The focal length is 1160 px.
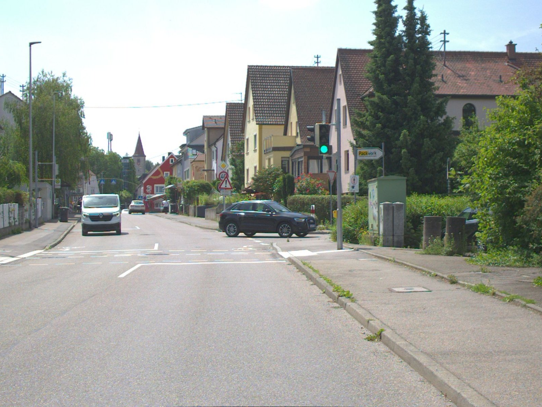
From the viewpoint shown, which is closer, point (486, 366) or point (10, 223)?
point (486, 366)

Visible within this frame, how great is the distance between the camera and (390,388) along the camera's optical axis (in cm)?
916

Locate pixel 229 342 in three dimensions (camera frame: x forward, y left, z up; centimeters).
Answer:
(1200, 43, -143)

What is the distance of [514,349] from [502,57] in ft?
218

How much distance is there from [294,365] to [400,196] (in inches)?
1046

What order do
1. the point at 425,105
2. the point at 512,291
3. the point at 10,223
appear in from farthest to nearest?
1. the point at 425,105
2. the point at 10,223
3. the point at 512,291

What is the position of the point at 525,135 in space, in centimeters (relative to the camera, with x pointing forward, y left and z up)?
(2232, -488, 130)

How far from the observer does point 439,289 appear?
57.1 feet

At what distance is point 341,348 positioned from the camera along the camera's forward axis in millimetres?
11555

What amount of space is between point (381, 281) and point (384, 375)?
9.43 metres

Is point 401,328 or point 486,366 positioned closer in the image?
point 486,366

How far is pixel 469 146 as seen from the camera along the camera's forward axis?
64.4 meters

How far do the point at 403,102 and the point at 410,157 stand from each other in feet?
9.15

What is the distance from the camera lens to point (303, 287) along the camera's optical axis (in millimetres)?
20030

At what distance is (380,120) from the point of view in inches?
2290

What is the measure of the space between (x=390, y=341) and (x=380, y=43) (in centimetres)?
4934

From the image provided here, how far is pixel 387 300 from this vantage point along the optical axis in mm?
15800

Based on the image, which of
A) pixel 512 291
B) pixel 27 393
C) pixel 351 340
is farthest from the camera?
pixel 512 291

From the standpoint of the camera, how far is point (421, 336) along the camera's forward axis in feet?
38.3

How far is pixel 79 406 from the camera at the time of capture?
27.5 feet

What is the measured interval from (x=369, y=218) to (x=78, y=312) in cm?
2546

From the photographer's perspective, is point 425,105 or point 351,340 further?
point 425,105

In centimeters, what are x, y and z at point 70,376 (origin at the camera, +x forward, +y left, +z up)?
(975, 168, -145)
